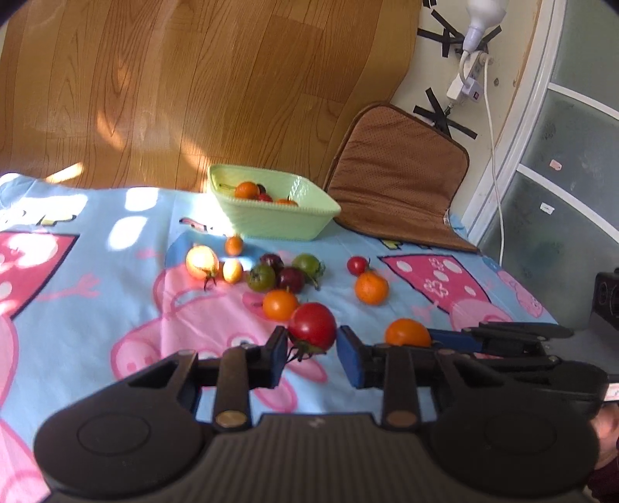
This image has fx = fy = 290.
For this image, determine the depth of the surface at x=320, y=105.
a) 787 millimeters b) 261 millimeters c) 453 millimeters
c
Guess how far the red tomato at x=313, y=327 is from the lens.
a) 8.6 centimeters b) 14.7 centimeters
b
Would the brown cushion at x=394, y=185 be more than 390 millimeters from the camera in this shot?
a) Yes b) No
a
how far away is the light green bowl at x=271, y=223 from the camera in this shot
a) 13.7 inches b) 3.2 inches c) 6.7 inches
a
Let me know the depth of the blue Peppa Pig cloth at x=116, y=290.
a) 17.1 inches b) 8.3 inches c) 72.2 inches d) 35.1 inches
b
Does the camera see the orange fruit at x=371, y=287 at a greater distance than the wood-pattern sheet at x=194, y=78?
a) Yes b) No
b
